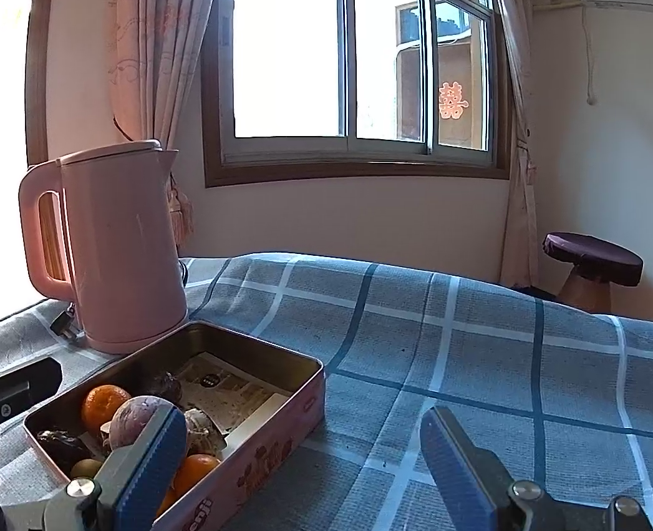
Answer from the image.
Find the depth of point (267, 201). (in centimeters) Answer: 130.3cm.
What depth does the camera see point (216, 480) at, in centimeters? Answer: 18.3cm.
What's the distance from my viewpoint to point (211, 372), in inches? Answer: 13.6in.
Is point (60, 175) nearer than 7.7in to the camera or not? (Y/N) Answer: N.
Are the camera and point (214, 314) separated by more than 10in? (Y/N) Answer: Y.
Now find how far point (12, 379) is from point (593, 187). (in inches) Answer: 105.9in.
